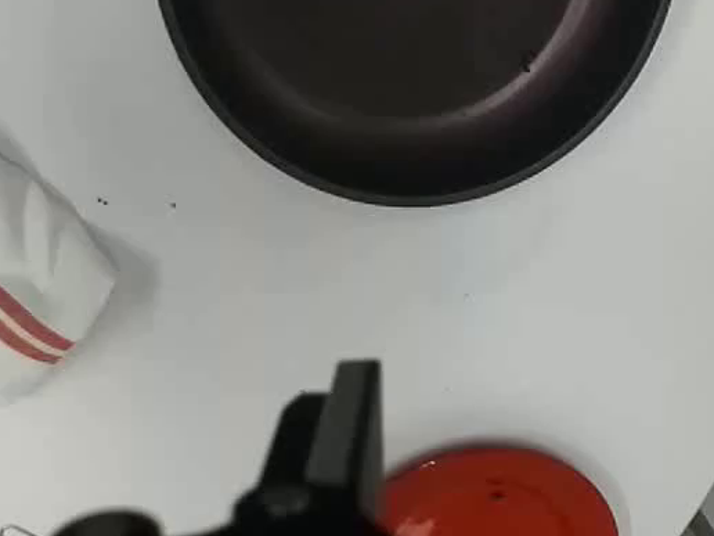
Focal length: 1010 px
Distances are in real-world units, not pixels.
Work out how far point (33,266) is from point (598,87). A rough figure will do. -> Straight-line distance, point (33,266) to point (598,87): 37 cm.
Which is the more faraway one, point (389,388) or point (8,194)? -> In terms of distance to the camera, between point (389,388) and point (8,194) the larger belongs to point (389,388).
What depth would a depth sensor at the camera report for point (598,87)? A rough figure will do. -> The distance from the camera to point (598,87) is 65 cm.
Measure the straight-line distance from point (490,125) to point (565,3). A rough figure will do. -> As the crow flies, point (490,125) to point (565,3) is 9 cm.
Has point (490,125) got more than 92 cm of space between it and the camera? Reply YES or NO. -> NO
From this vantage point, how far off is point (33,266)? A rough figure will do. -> Point (33,266) appears at a camera distance of 64 cm.
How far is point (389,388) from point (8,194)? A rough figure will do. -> A straight line from point (389,388) to point (8,194) would be 29 cm long.
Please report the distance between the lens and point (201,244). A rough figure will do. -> The distance from the camera to point (201,244) is 69 cm.
